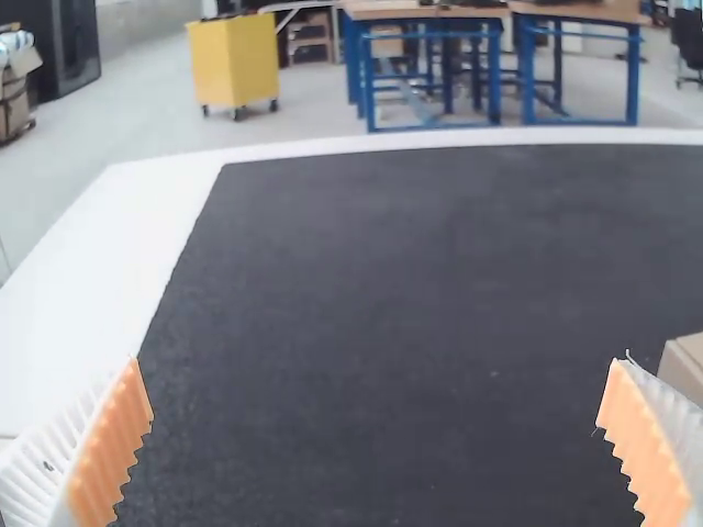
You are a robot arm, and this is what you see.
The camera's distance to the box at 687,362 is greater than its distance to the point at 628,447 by 7 inches.
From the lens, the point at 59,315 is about 21 inches away.
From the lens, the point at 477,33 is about 117 inches away.
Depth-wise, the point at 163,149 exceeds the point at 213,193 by 126 inches.
